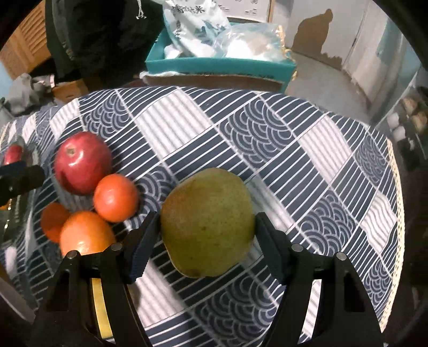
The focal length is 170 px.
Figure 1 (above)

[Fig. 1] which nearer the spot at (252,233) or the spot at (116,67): spot at (252,233)
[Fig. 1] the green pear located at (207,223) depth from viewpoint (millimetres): 94
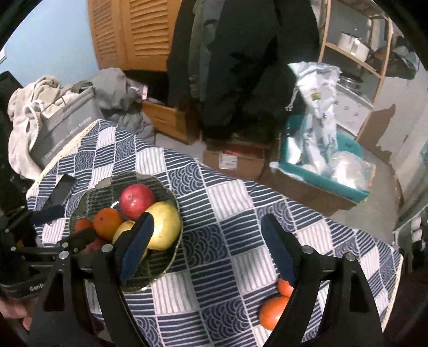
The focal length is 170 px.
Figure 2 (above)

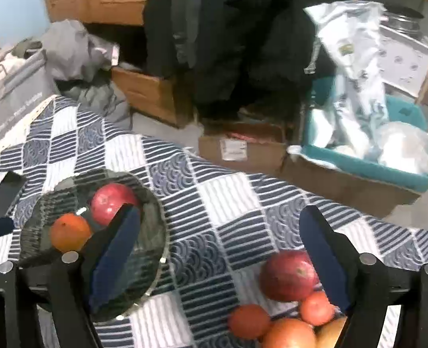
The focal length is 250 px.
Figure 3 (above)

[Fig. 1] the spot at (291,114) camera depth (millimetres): 185
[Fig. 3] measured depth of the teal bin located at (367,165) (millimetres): 431
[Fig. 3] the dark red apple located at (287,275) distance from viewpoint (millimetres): 253
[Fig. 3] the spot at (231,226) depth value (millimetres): 333
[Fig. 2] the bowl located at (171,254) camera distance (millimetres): 232
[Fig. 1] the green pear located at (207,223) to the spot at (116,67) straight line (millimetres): 683
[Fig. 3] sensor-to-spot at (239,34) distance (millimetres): 462
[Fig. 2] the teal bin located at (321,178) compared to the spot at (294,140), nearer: teal bin located at (321,178)
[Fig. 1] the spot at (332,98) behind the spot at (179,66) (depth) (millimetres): 476
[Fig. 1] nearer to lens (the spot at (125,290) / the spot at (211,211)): spot at (125,290)
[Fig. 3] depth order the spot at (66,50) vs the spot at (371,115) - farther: spot at (66,50)
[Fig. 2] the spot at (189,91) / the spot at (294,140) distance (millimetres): 410
